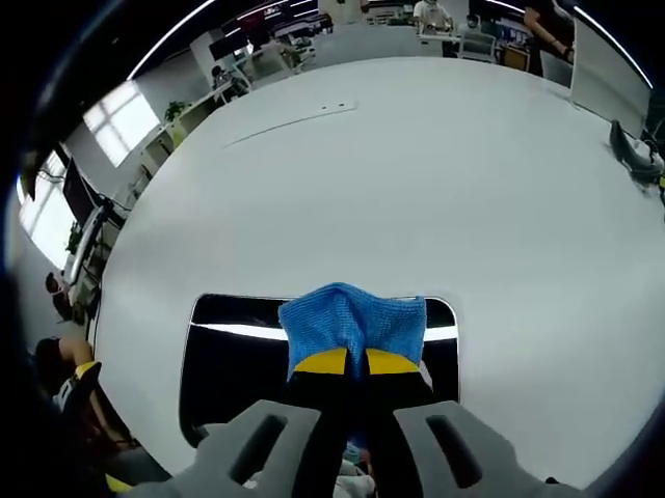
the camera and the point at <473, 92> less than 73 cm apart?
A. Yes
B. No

A.

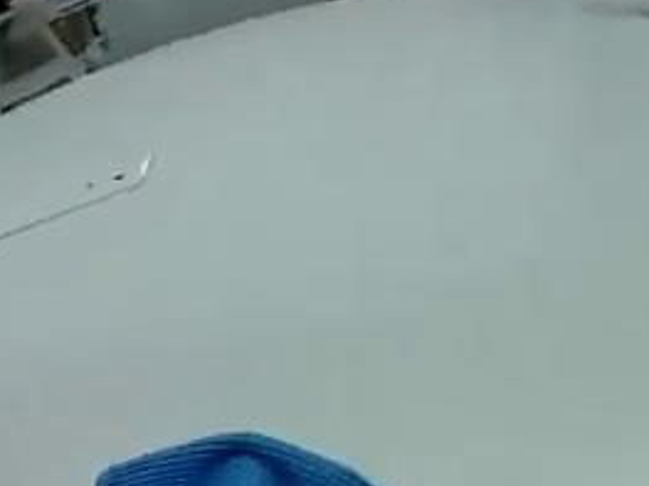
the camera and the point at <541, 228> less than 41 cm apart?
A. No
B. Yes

B.

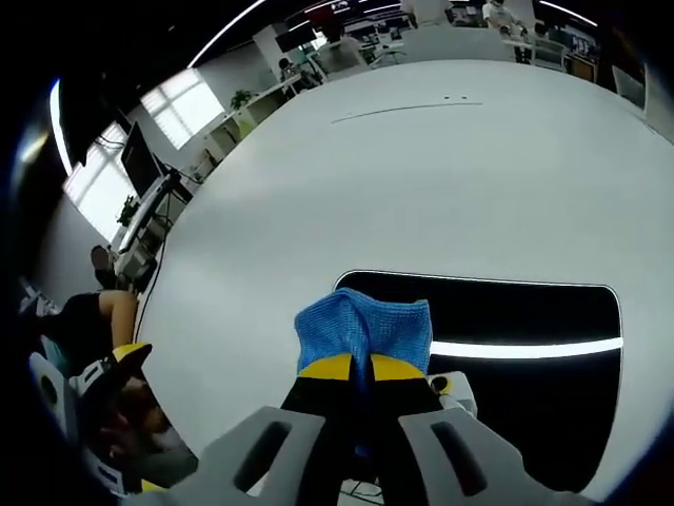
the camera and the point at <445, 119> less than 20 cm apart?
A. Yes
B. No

B.

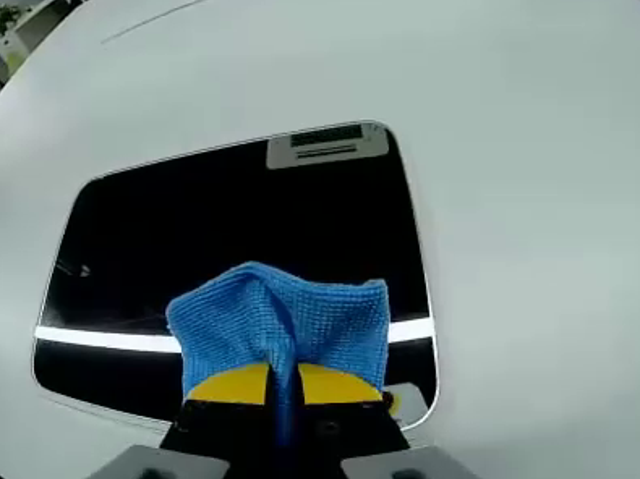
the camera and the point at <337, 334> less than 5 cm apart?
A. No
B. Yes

A.

